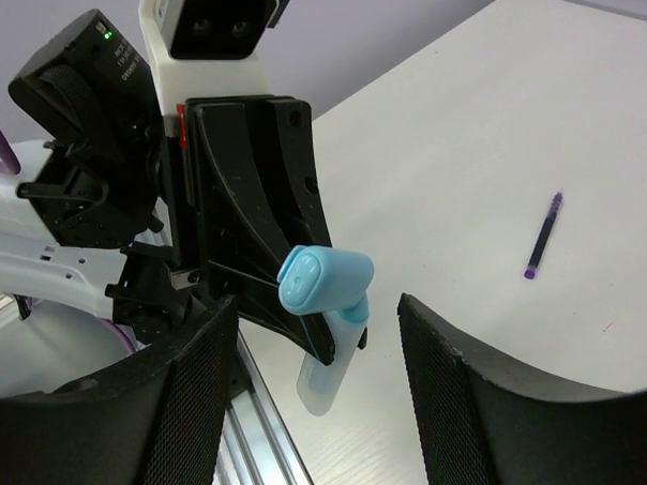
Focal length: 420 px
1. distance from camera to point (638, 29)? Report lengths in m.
0.585 m.
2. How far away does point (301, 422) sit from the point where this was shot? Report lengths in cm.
41.6 cm.
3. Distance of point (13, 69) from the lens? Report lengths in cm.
52.6 cm.
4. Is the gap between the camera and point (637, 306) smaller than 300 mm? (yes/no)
No.
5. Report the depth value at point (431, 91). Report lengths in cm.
65.2 cm.
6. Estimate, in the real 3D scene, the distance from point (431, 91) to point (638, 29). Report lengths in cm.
28.8 cm.
